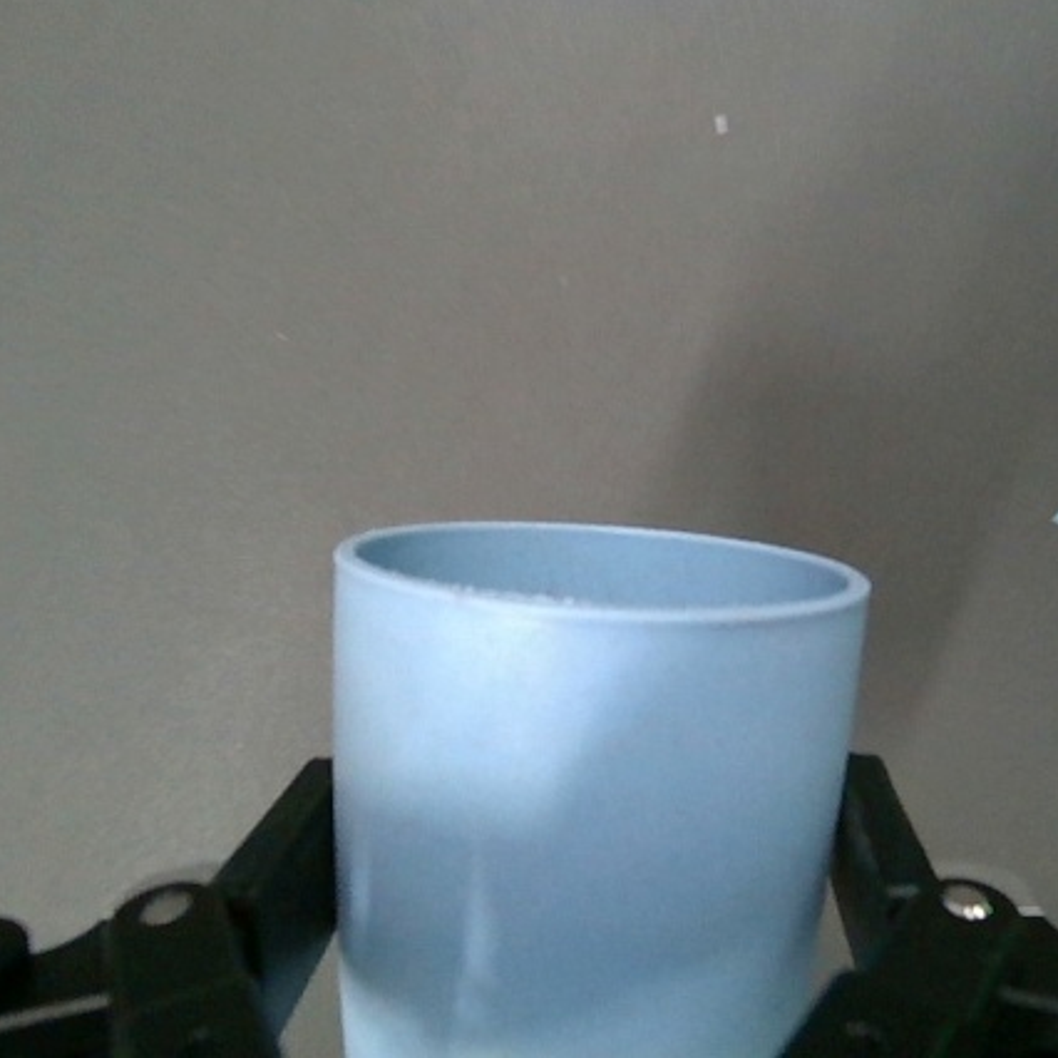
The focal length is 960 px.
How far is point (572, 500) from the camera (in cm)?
28.3
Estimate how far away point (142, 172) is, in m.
0.278
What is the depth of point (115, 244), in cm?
27.9
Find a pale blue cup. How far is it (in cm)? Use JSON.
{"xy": [594, 721], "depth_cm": 10.5}
